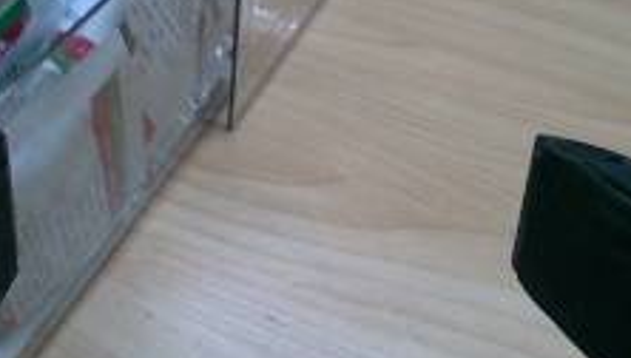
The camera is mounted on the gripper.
<question>pixel 467,55 or pixel 220,345 nearer to camera</question>
<answer>Pixel 220,345</answer>
<question>What distance separates pixel 52,89 from the camera (cm)?</question>
<answer>14.0 cm</answer>
<question>Report the depth value at pixel 552,259. (Unit: cm)</question>
<answer>9.4 cm</answer>
<question>How far off is pixel 396,143 from whoever took this picture (cm)?</question>
<answer>26.9 cm</answer>
<question>Please determine how far apart pixel 220,345 and pixel 467,55 are. (Unit: cm)</question>
<answer>19.2 cm</answer>
<question>Check whether the distance from the camera to pixel 365,237 exceeds 30 cm. (Y/N)</question>
<answer>N</answer>
